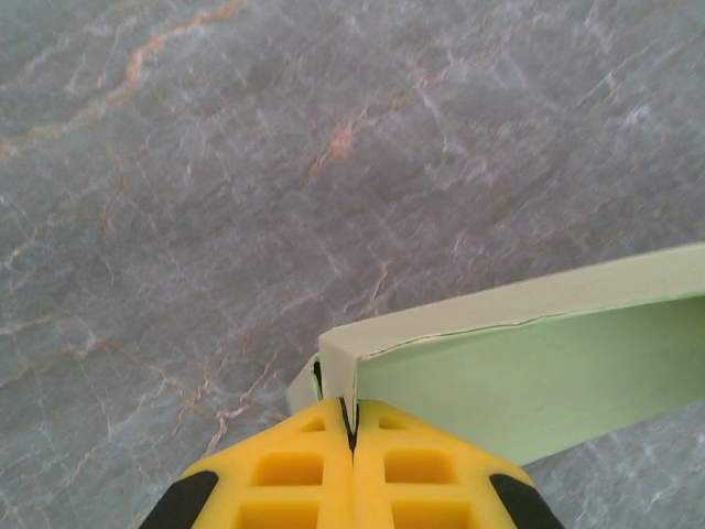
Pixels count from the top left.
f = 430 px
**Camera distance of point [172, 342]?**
roughly 19.6 centimetres

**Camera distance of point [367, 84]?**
roughly 25.0 centimetres

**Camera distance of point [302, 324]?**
roughly 21.0 centimetres

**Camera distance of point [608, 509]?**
roughly 21.9 centimetres

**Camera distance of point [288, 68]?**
roughly 24.2 centimetres

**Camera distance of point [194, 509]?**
roughly 5.4 centimetres

